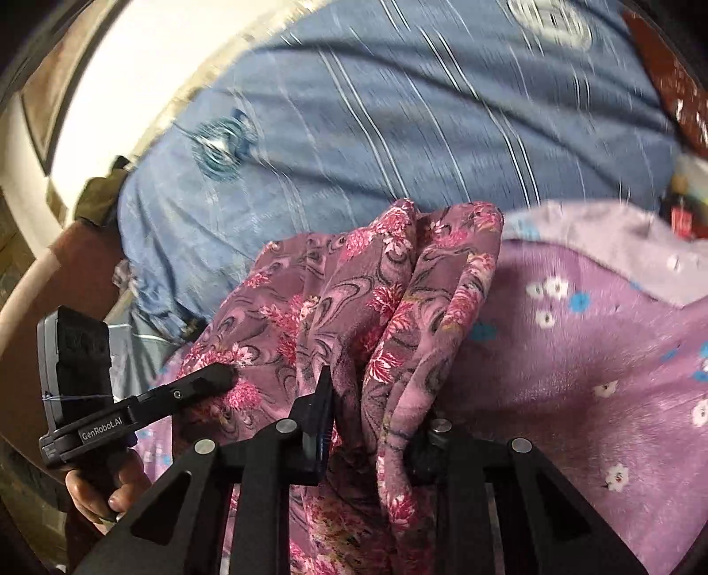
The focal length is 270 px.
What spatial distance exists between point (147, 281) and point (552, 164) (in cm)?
86.9

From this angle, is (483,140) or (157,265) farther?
(157,265)

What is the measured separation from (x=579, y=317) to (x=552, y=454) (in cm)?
11.9

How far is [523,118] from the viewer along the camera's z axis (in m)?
0.22

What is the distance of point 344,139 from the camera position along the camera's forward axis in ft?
1.01

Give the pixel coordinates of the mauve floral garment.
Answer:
(398,301)

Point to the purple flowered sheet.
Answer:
(598,376)

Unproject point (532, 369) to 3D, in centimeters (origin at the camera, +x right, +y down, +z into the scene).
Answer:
(13.2, 5.2, 17.4)

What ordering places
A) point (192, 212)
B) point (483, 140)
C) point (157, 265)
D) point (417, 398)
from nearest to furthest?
1. point (417, 398)
2. point (483, 140)
3. point (192, 212)
4. point (157, 265)

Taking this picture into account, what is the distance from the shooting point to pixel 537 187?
0.25m

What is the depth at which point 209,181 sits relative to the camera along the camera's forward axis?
15.82 inches

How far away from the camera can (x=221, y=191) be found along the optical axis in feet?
1.32

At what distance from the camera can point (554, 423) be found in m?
0.14

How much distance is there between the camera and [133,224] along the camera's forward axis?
50.5cm

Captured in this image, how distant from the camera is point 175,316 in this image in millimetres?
556

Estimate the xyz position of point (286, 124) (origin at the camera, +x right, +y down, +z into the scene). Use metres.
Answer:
(-0.104, -0.253, 0.321)

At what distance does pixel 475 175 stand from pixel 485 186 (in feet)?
0.06

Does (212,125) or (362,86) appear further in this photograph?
(212,125)

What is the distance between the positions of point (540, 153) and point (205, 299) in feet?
2.07
